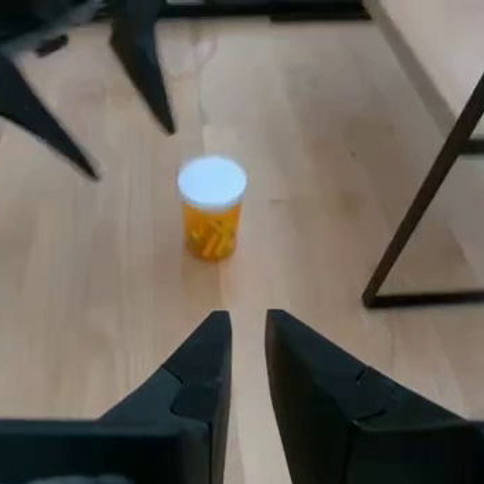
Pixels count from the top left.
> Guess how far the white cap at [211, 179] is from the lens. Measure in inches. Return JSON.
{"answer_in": 11.4}
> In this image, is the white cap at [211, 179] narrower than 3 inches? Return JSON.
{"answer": true}
